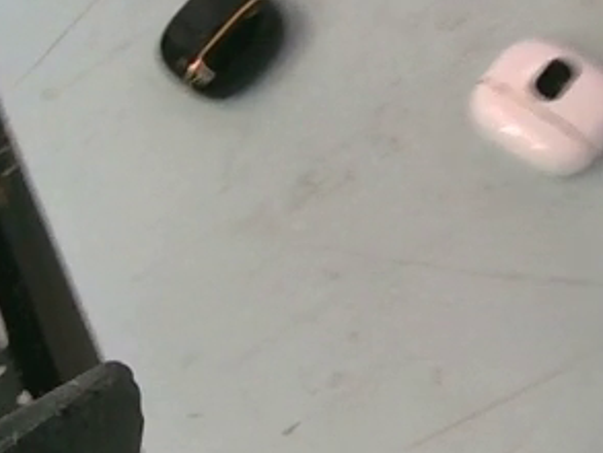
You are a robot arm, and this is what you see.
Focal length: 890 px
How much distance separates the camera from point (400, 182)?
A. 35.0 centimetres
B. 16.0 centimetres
A. 35.0 centimetres
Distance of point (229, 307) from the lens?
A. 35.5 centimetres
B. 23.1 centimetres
A. 35.5 centimetres
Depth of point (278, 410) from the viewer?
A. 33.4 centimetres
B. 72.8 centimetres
A. 33.4 centimetres
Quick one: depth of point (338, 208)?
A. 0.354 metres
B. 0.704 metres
A. 0.354 metres
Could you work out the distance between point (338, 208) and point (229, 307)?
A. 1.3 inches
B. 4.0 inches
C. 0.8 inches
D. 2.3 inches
D. 2.3 inches
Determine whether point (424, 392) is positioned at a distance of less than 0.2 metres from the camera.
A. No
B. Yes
A. No
